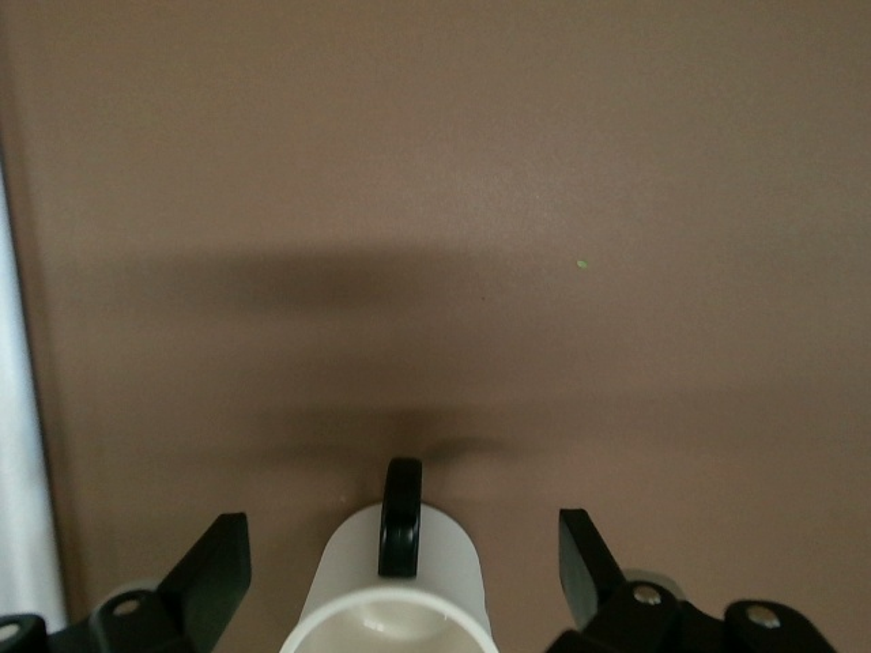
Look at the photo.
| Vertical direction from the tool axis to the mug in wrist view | down |
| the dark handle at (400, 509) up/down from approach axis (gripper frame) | 2.6 cm down |
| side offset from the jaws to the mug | 0.5 cm left |
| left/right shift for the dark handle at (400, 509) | 0.5 cm left |
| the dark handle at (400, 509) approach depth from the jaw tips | 6.2 cm |
